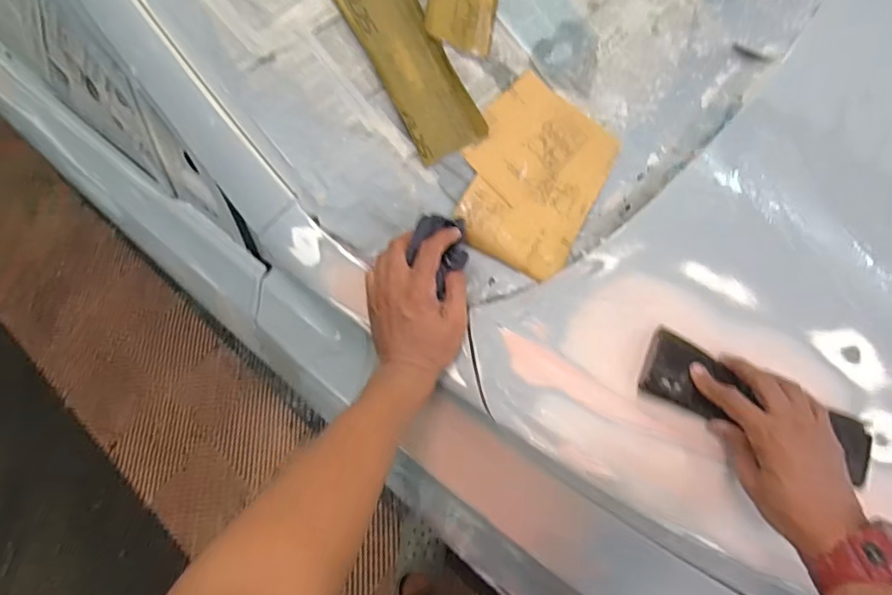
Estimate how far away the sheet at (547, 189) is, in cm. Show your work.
Opposite edges: (567, 100), (486, 254)
Real span ≈ 21.1 cm
Span in the image = √((567 − 486)² + (254 − 100)²) = 174 px
Focal length ≈ 510 px
Depth = focal length × real span / span in the image = 510 × 21.1 / 174 = 61.8 cm
